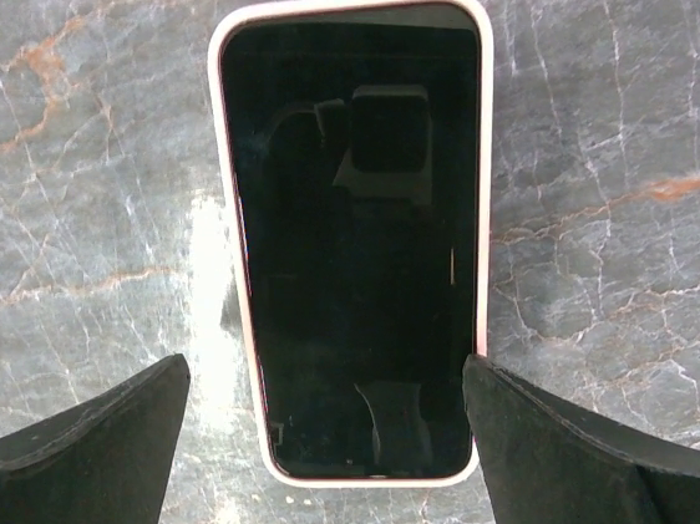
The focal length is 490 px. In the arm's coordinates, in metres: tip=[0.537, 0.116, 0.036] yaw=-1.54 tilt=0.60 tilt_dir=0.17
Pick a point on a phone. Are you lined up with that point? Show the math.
Phone: pixel (351, 106)
Spot straight below the gripper: (329, 352)
Offset right in the picture ≈ 0.007 m
Offset up in the picture ≈ 0.076 m
Picture right, in the arm's axes = (cos(yaw), sin(yaw)) = (cos(-1.54), sin(-1.54)) = (0.031, -1.000)
Picture up, in the arm's axes = (-sin(yaw), cos(yaw)) = (1.000, 0.031)
Move = offset right · picture right + offset up · picture up = 0.007 · (0.031, -1.000) + 0.076 · (1.000, 0.031) = (0.076, -0.005) m
Target = tip + move = (0.537, 0.116) + (0.076, -0.005) = (0.613, 0.111) m
Length of the move = √(0.076² + (-0.005)²) = 0.076 m
Lined up (within 0.02 m)? 0.076 ≥ 0.02, so no
